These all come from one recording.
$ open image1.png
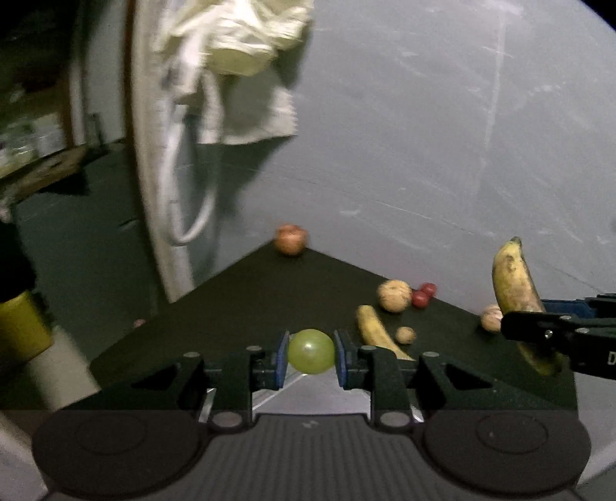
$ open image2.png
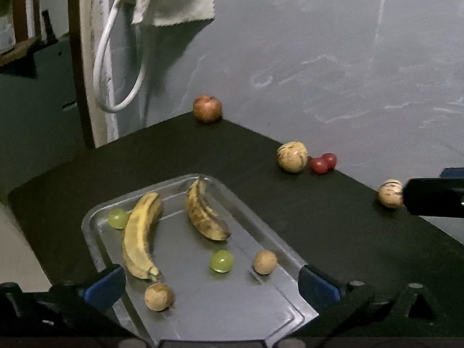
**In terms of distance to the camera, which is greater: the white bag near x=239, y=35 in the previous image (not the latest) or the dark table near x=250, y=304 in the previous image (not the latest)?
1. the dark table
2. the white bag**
1

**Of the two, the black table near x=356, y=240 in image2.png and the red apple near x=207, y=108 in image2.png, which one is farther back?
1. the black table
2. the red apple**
2

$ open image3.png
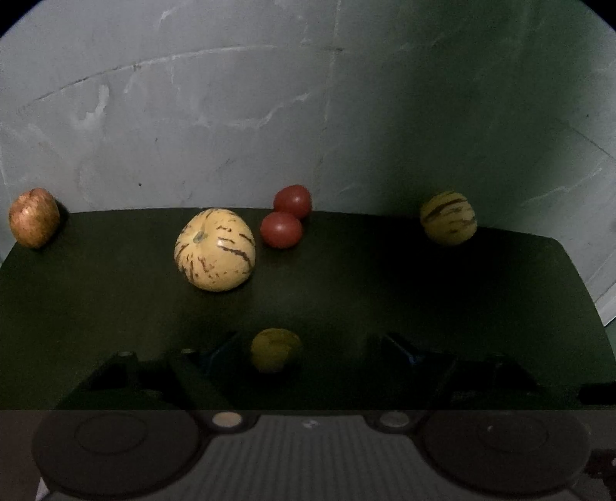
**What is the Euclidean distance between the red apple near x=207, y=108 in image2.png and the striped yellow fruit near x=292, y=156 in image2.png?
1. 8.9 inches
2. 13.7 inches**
1

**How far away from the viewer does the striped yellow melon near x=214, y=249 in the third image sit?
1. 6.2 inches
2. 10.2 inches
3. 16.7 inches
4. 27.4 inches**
1

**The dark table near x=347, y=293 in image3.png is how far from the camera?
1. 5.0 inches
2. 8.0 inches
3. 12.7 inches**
2

